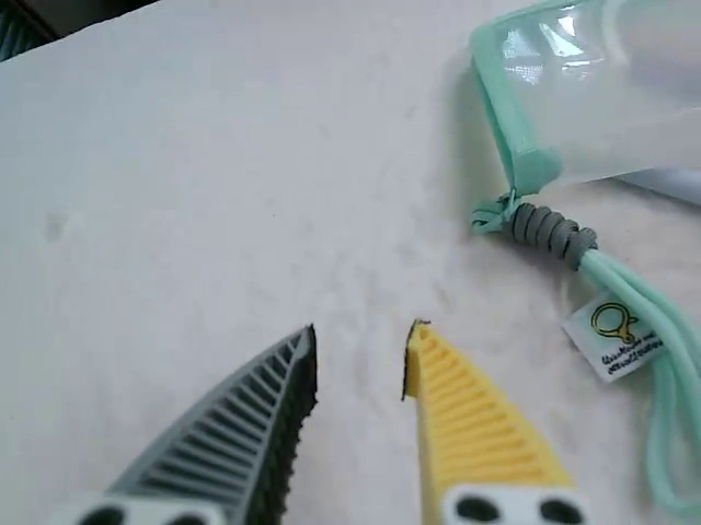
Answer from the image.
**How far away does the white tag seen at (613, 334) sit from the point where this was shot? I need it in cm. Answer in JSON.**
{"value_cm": 19.5}

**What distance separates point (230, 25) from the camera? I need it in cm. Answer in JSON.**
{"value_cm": 38.3}

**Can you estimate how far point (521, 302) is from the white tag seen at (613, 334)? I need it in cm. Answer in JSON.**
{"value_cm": 3.7}

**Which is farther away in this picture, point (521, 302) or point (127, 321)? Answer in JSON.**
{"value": "point (127, 321)"}

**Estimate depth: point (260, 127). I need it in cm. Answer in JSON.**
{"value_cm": 31.3}

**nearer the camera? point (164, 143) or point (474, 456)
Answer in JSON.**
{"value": "point (474, 456)"}

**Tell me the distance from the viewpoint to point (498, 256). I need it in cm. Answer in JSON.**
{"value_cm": 23.0}

